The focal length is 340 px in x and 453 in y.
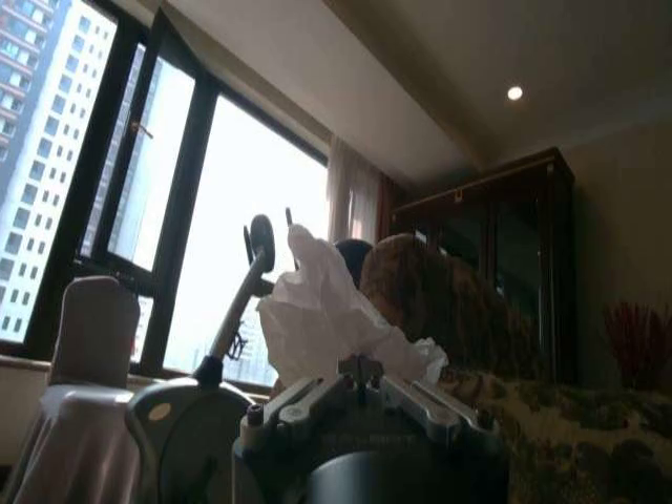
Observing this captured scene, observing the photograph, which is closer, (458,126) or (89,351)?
(89,351)

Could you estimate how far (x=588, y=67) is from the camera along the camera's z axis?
2.360 metres

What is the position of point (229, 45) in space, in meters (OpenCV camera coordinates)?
(-0.841, -1.201, 2.594)

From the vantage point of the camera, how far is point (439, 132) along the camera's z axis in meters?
2.920

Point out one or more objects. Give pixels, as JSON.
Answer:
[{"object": "bag", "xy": [327, 316]}]

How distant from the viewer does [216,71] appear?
2779mm

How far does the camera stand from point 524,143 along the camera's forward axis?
3047 mm

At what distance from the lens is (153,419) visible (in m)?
1.443

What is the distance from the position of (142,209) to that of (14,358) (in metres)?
0.934

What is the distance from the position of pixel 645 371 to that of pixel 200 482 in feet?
8.344

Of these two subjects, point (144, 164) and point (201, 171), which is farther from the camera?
point (201, 171)

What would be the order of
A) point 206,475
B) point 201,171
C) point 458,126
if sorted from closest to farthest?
1. point 206,475
2. point 201,171
3. point 458,126

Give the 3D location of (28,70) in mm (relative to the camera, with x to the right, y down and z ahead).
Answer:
(-1883, -840, 2065)

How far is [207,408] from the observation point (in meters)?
1.603

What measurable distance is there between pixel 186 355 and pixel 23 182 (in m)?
1.251

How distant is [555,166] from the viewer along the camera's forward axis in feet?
8.019

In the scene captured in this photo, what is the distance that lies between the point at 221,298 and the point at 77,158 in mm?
1164

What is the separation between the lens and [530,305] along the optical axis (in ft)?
7.786
